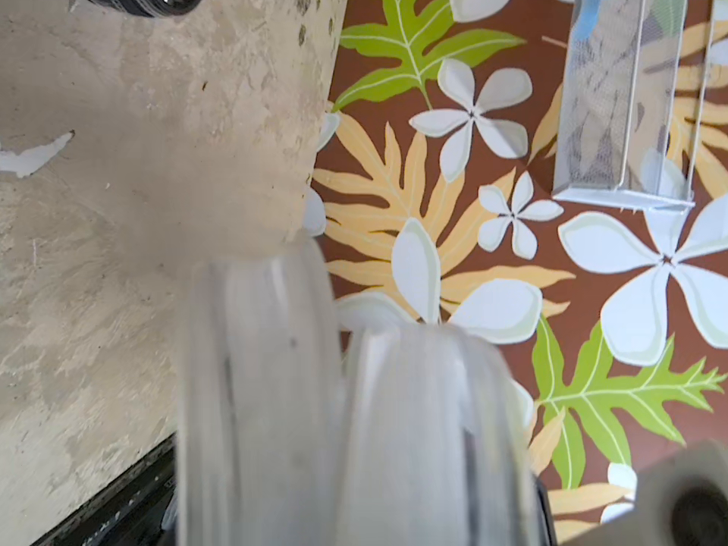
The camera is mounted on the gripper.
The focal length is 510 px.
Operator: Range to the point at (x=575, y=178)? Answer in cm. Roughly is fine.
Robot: Its depth is about 58 cm.
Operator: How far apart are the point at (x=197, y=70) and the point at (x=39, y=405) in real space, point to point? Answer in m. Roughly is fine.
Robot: Around 0.20 m.
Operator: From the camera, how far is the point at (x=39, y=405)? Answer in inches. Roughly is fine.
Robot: About 9 in from the camera.
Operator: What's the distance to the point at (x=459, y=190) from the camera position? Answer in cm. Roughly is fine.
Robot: 66 cm or so.
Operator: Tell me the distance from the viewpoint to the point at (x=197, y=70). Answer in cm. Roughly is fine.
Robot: Looks like 30 cm.
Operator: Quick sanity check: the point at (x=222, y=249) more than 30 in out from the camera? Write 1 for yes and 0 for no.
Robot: 0
